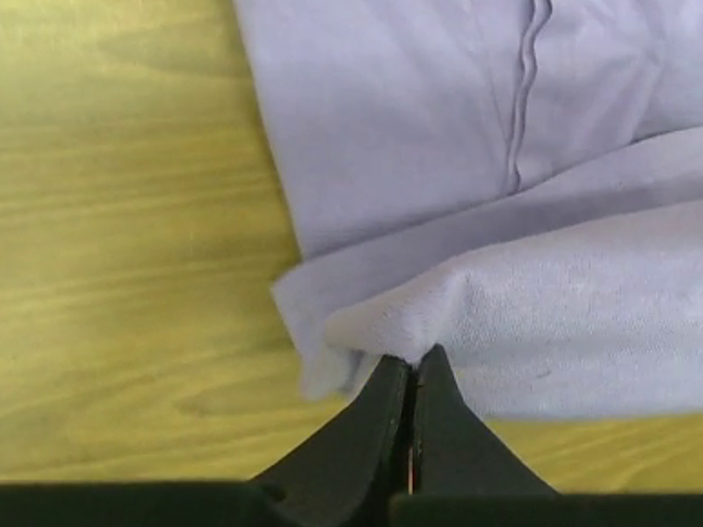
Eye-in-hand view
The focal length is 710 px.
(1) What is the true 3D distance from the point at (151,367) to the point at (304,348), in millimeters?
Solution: 58
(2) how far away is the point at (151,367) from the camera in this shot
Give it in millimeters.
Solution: 286
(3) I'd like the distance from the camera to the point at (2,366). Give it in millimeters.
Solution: 274
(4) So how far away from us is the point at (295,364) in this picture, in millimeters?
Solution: 298
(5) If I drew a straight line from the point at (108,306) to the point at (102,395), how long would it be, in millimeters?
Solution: 35
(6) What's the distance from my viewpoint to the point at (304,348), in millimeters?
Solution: 290
